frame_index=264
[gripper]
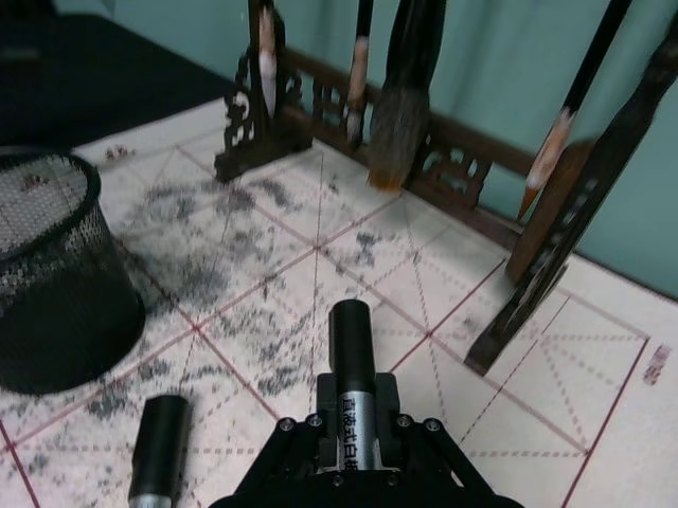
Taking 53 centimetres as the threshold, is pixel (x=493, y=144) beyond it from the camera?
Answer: Nope
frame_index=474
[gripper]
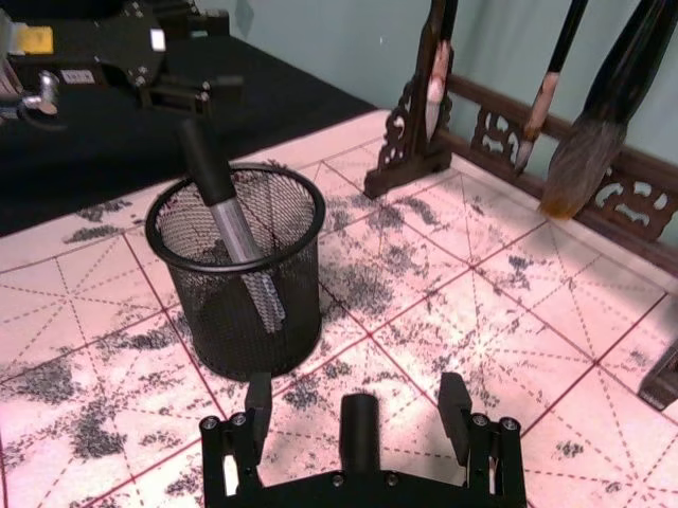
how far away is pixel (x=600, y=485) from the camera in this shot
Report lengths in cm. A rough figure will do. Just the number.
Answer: 21
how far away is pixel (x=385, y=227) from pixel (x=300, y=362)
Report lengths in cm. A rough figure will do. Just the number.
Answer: 14
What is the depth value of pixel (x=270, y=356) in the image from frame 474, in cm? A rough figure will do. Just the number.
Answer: 23
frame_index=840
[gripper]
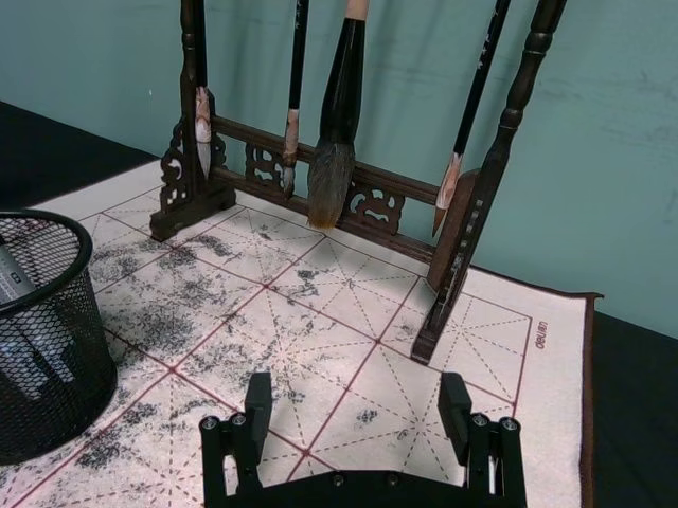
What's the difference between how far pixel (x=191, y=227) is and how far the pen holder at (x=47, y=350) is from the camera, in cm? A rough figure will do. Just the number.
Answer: 21
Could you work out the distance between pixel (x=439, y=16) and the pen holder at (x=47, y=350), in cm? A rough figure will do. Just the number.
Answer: 35
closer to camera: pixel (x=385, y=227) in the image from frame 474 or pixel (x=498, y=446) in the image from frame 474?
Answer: pixel (x=498, y=446) in the image from frame 474
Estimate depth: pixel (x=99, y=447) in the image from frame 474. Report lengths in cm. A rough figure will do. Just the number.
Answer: 21
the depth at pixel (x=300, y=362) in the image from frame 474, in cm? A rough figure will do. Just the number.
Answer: 25
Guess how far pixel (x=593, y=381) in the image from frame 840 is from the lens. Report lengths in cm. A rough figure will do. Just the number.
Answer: 29
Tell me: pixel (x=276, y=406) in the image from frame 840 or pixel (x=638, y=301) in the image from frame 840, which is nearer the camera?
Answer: pixel (x=276, y=406) in the image from frame 840
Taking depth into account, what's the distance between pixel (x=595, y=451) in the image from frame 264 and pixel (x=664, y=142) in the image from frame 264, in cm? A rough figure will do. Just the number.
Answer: 19
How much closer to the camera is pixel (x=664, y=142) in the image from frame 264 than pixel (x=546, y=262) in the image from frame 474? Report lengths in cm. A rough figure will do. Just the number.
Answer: 7
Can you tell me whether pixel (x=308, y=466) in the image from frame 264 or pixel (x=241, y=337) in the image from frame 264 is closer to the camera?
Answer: pixel (x=308, y=466) in the image from frame 264
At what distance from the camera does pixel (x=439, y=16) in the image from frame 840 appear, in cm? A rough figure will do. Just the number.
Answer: 33
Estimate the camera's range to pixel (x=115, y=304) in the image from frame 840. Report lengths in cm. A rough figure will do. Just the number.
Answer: 30
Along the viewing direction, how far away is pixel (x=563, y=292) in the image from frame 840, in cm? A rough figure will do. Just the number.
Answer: 37
